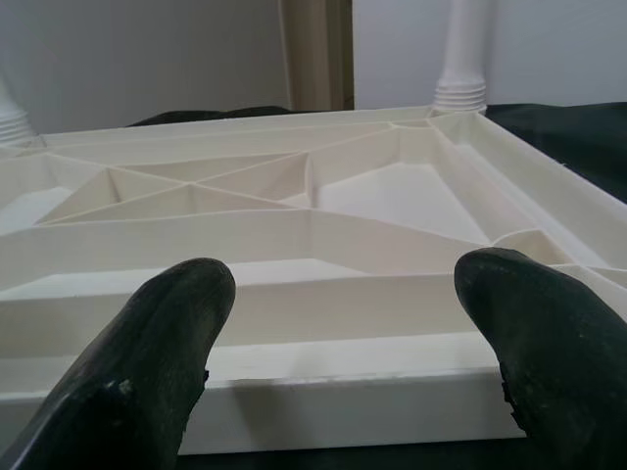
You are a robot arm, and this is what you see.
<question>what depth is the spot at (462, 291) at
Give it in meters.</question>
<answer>Roughly 0.10 m from the viewpoint.</answer>
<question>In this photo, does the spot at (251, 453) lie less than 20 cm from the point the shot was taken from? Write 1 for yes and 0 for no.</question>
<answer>1</answer>
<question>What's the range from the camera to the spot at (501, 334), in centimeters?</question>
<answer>8 cm from the camera.</answer>
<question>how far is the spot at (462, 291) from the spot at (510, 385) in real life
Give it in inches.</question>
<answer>~1 in</answer>
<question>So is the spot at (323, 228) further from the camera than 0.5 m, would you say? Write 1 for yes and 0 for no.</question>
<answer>0</answer>
